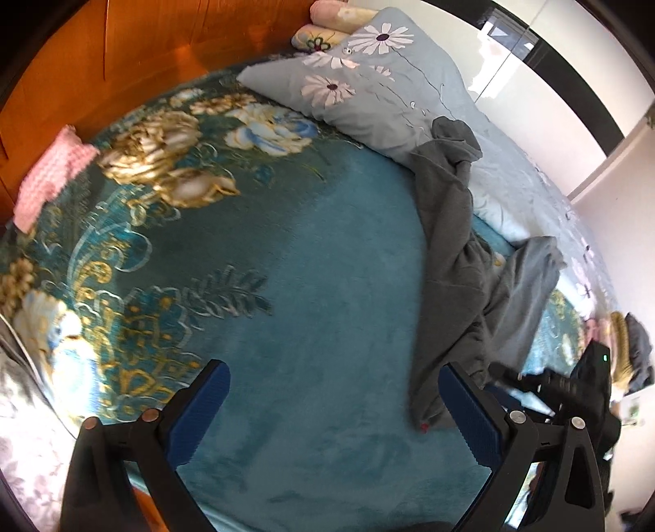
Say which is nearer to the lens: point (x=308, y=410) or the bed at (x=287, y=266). Looks like point (x=308, y=410).
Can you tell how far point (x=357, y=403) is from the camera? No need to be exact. I'd estimate 248 millimetres.
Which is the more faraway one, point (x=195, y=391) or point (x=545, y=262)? Point (x=545, y=262) is deeper.
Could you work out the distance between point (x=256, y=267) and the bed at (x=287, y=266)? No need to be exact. approx 36 millimetres
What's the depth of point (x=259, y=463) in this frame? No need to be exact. Somewhere near 192 millimetres.
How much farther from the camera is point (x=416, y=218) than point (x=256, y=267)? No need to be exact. 124 millimetres more distance.
